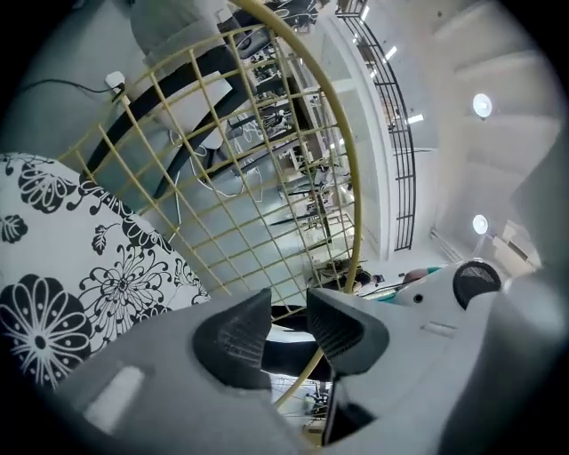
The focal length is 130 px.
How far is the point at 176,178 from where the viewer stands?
56.8 centimetres

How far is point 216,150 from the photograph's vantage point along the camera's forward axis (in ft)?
2.73

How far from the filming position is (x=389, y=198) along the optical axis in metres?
3.01

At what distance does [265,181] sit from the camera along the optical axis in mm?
1948

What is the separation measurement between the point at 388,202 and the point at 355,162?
4.01m

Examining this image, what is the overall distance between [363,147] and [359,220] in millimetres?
4149

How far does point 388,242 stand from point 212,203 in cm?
469.3

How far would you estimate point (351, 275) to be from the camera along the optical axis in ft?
0.73

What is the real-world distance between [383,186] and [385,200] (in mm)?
403

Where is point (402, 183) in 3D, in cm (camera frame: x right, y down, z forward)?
(324.5, -116.3, 297.4)

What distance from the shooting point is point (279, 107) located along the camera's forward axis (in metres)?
0.81

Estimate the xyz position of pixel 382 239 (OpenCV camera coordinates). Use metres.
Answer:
(2.996, 0.448, 3.632)

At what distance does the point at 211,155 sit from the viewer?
81.9 cm

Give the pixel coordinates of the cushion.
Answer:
(80, 259)

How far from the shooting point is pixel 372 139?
250.6 centimetres
